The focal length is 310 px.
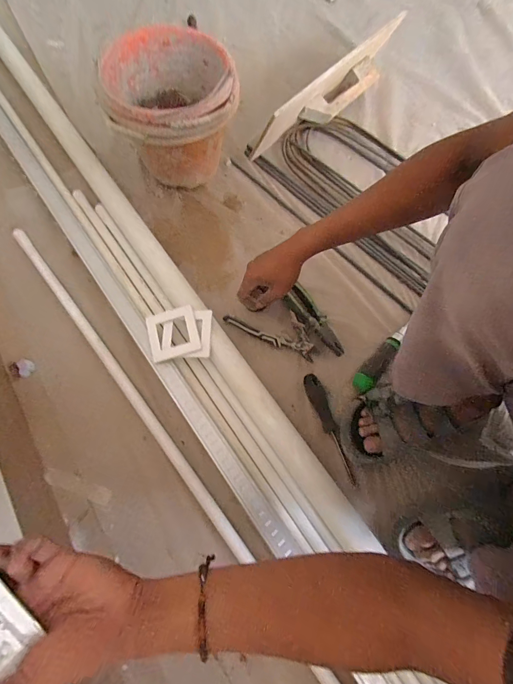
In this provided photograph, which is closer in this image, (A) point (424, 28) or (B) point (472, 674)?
(B) point (472, 674)

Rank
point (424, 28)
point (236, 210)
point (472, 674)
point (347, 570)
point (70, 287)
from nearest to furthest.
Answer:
point (472, 674)
point (347, 570)
point (70, 287)
point (236, 210)
point (424, 28)

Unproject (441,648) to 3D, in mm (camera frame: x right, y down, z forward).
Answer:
(141, 234, 240)

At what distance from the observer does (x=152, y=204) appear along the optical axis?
69.6 cm

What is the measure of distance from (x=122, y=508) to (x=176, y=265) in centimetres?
45.8

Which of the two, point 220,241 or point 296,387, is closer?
point 296,387

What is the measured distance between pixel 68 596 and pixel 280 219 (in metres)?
0.684

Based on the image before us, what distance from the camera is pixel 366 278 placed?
0.656 meters

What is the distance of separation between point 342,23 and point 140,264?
3.318 ft

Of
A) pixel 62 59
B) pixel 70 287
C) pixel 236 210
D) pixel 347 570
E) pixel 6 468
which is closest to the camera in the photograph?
pixel 347 570

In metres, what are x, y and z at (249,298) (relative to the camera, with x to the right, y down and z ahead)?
(-0.012, -0.074, 0.540)

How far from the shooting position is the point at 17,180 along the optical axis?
71.2 centimetres

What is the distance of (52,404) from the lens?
0.557 metres

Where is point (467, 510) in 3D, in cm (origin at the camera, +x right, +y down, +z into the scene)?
(29.7, 23.8, 44.2)

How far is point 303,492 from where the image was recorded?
49.4cm

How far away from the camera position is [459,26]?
0.954 metres

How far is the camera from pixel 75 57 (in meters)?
0.870

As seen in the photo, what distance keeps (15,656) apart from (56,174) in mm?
815

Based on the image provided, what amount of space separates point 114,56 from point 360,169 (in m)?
0.553

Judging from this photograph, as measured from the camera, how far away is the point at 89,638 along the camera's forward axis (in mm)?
255

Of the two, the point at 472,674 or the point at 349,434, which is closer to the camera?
the point at 472,674

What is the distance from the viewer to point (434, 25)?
37.92 inches

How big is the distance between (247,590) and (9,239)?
0.802m
